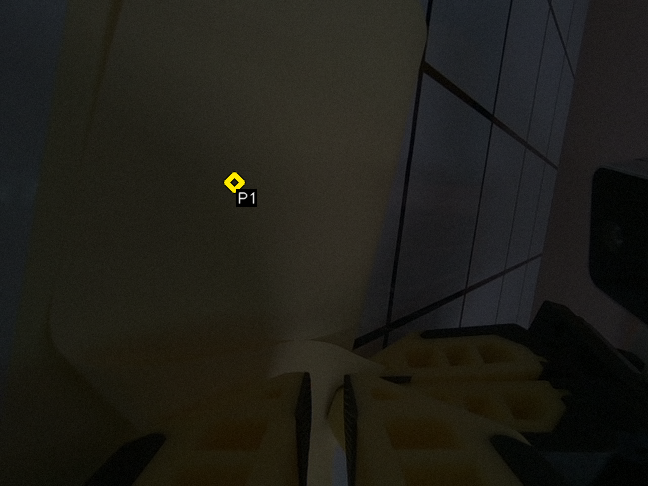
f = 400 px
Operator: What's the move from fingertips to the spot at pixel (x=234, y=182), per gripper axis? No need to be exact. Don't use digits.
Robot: left: two centimetres / up: five centimetres / forward: one centimetre
